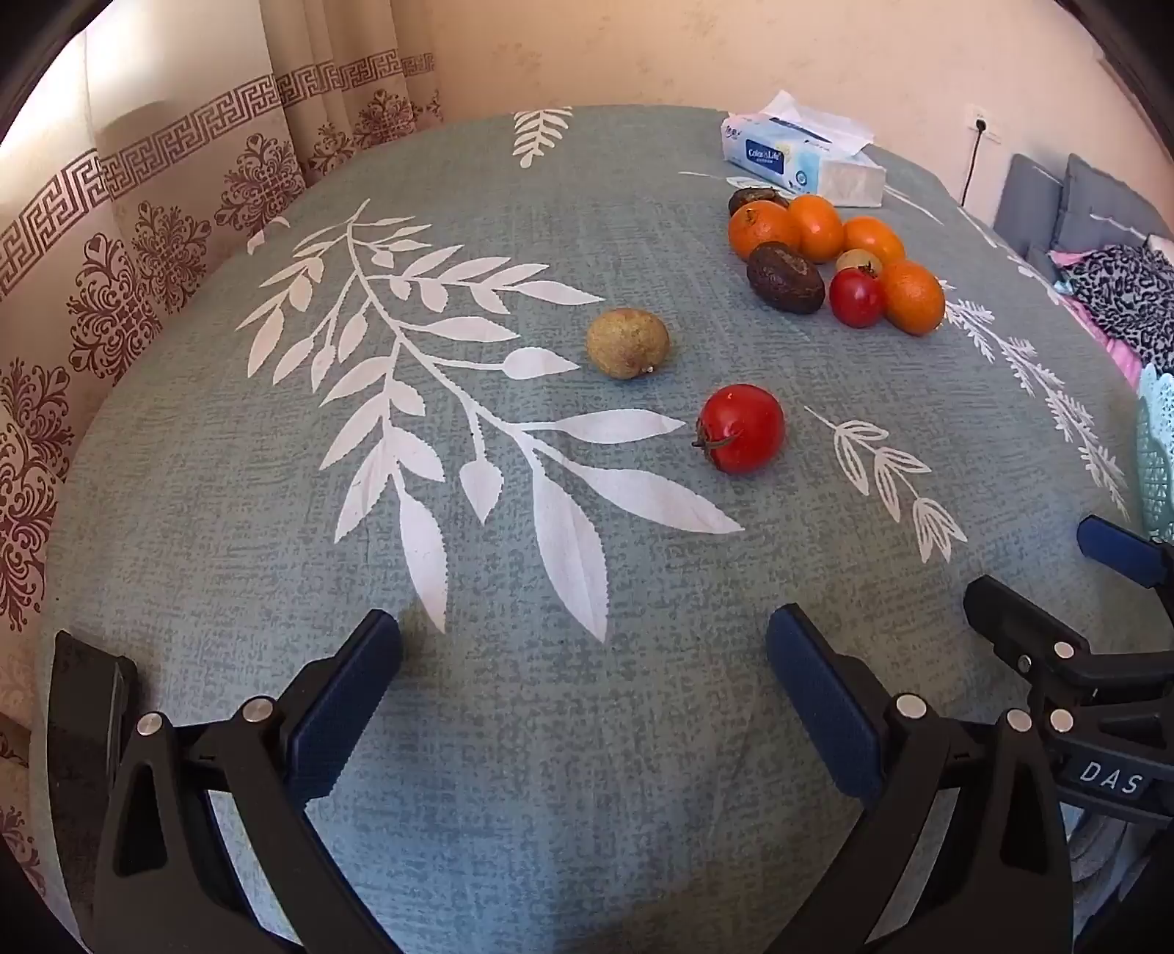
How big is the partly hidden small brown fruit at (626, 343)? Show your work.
True span ≈ 2.9 cm
Opposite edges: (586, 343), (669, 343)
Apparent span = 669 - 586 = 83 px
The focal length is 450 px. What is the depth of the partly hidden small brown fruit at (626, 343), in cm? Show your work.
Distance from the camera = focal length * true span / apparent span = 450 * 2.9 / 83 = 15.7 cm
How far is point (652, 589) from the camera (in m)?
0.117
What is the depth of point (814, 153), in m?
0.234
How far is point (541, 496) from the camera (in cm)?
13.4
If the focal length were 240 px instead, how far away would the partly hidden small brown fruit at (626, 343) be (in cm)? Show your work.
Distance from the camera = focal length * true span / apparent span = 240 * 2.9 / 83 = 8.4 cm
